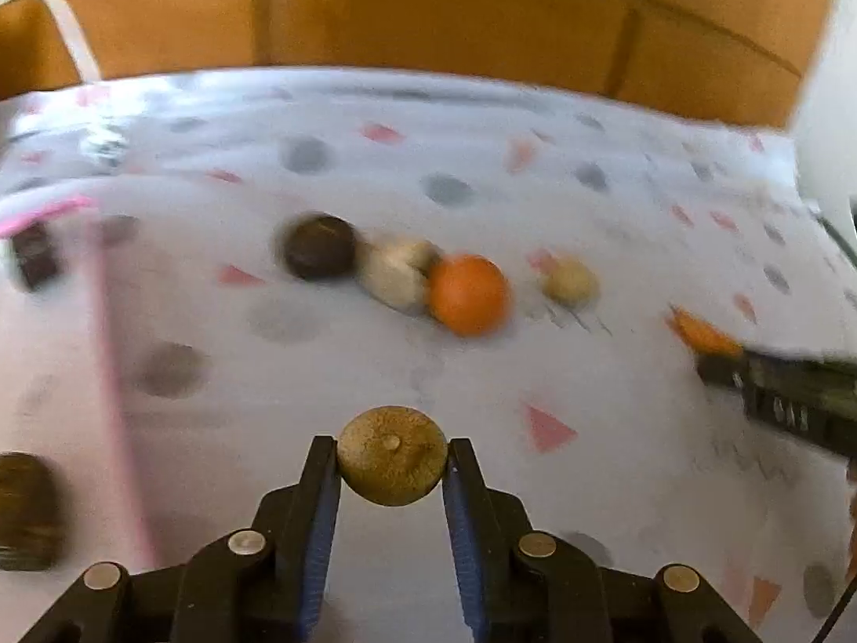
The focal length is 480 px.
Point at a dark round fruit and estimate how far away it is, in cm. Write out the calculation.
Position in the image: (320, 247)
Edge pixels: (277, 248), (358, 248)
Size in the image = 358 - 277 = 81 px
Actual size ≈ 4.1 cm
Distance = focal length · actual size / size in the image = 480 · 4.1 / 81 = 24.3 cm
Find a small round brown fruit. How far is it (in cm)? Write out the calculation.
Position in the image: (389, 458)
Edge pixels: (337, 456), (447, 456)
Size in the image = 447 - 337 = 110 px
Actual size ≈ 2.6 cm
Distance = focal length · actual size / size in the image = 480 · 2.6 / 110 = 11.3 cm
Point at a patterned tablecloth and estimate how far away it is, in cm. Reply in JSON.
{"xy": [587, 168], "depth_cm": 35.6}
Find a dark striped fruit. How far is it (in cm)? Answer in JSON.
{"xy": [12, 502], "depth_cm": 11.4}
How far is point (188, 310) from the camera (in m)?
0.22
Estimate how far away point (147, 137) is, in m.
0.34
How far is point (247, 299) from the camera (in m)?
0.23
